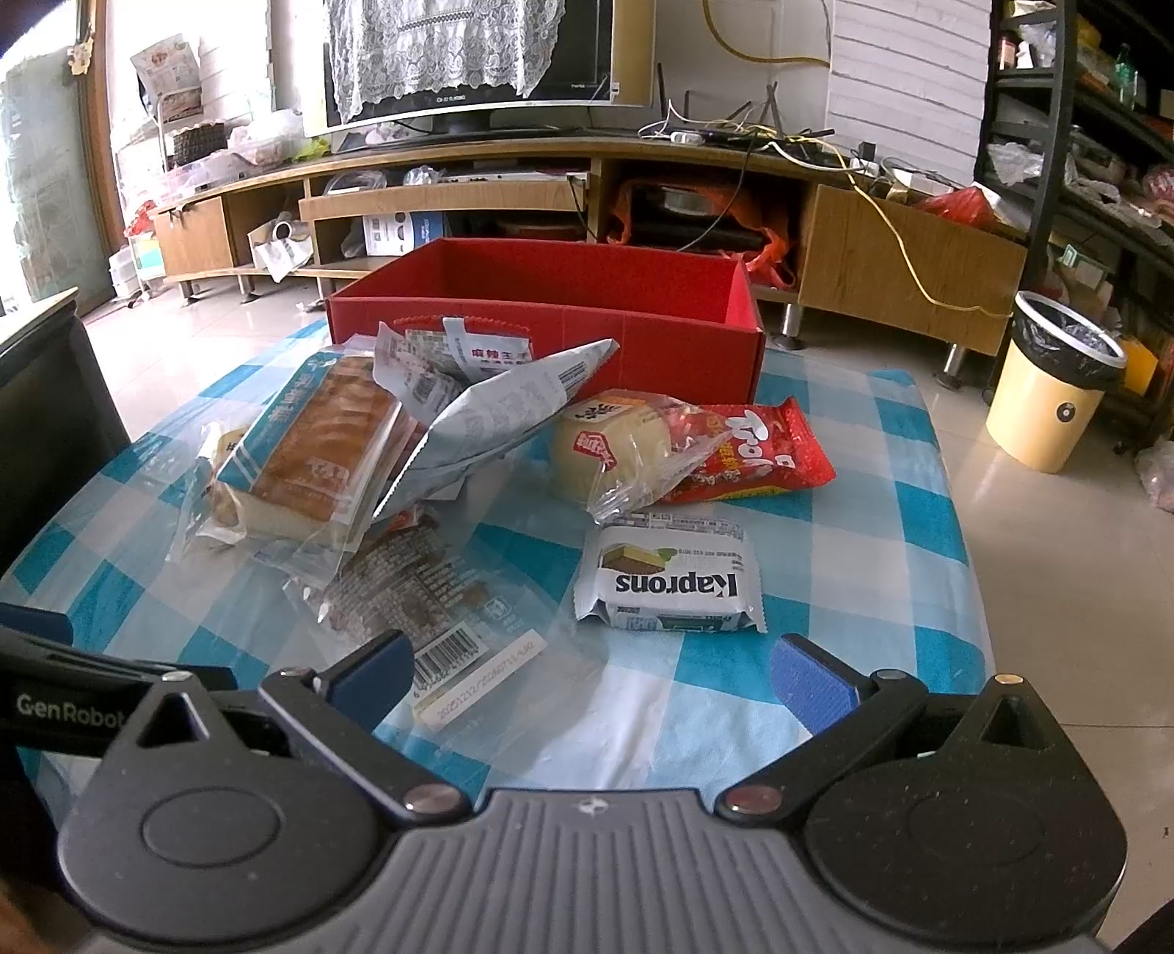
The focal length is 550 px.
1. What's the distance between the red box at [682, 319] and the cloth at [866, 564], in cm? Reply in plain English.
About 16.7cm apart.
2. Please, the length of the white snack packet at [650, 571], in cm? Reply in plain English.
It measures roughly 8.1cm.
